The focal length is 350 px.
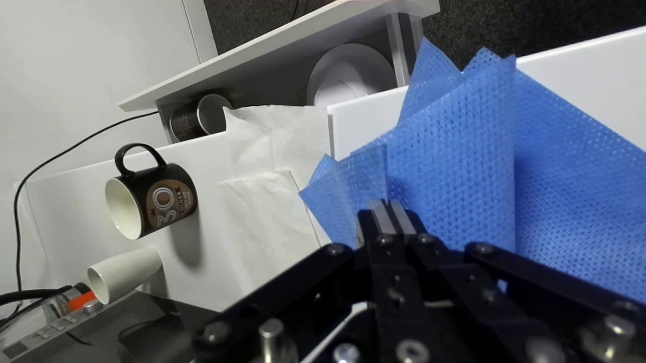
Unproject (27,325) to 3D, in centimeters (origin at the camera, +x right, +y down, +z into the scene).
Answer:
(-75.2, 37.4, 89.5)

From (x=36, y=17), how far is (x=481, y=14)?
136.1 centimetres

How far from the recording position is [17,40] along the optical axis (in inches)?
40.73

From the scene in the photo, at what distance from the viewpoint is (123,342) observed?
1.763 ft

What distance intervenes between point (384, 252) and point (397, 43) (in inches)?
14.24

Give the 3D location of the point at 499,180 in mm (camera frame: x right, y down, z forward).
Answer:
(96, 0, 182)

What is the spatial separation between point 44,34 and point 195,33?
2.014 feet

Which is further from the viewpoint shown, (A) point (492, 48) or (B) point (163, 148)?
(A) point (492, 48)

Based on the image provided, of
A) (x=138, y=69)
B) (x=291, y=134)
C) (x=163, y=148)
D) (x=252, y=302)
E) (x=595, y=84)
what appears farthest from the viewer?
(x=138, y=69)

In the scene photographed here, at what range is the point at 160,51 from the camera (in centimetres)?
142.8

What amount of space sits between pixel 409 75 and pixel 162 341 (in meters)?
0.506

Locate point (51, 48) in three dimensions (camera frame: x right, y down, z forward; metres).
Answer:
(-0.851, -0.423, 1.104)

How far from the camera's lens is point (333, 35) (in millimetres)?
447

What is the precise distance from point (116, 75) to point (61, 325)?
95.7cm

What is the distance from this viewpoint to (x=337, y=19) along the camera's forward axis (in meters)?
0.388

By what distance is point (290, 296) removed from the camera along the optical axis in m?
0.098

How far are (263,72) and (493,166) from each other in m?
0.508

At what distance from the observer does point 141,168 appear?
1.784ft

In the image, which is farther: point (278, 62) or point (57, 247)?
point (57, 247)

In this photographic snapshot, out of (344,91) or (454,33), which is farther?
(454,33)

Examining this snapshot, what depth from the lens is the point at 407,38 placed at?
1.411 feet

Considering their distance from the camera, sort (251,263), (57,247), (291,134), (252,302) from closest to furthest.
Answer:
1. (252,302)
2. (291,134)
3. (251,263)
4. (57,247)

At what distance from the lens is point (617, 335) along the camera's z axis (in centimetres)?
8.2
